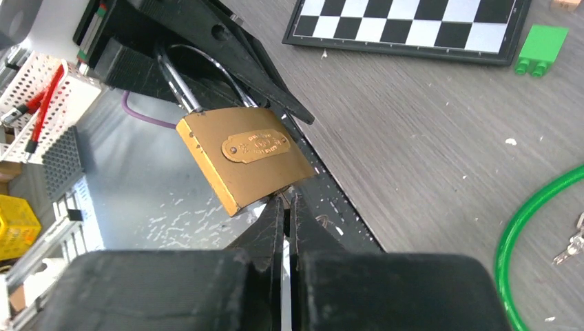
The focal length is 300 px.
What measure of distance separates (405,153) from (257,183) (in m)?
0.295

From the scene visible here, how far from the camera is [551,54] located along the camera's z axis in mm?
306

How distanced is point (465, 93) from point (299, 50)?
25.6cm

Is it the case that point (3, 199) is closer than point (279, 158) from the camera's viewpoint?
No

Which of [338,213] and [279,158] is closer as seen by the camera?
[279,158]

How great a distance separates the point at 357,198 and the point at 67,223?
0.615m

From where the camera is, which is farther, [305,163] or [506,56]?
[506,56]

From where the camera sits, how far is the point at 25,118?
801mm

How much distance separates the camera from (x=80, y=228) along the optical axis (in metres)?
0.640

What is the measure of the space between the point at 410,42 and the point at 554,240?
0.908 ft

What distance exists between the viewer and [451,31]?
36.6cm

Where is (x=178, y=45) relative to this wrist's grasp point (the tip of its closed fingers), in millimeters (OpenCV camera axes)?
(-62, -85, 18)

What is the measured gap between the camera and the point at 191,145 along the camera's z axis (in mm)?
131

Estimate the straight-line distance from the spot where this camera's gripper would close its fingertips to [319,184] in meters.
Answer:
0.277

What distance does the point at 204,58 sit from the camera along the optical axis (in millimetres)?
189

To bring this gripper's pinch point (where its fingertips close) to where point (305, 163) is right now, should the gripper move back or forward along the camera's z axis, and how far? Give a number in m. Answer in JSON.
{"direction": "forward", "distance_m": 0.022}

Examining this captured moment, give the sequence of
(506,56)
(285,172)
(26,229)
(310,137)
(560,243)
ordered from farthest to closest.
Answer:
1. (26,229)
2. (310,137)
3. (506,56)
4. (560,243)
5. (285,172)

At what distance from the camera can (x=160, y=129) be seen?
59.0 cm

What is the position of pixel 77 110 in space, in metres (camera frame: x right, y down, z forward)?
(-0.512, -0.132, 0.698)

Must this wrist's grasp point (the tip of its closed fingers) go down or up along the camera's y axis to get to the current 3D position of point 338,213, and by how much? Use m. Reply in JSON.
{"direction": "down", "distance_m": 0.047}

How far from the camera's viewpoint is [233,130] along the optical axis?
144 mm

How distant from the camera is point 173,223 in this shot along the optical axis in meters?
0.526

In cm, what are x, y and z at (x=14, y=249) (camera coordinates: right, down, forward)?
(-196.3, 58.6, 207.2)

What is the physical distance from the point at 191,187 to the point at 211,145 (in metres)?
0.419

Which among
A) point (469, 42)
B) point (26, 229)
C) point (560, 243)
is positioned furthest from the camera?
point (26, 229)

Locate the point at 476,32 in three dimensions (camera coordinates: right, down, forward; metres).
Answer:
(0.219, -0.161, 0.353)

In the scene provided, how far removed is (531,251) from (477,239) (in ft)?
0.160
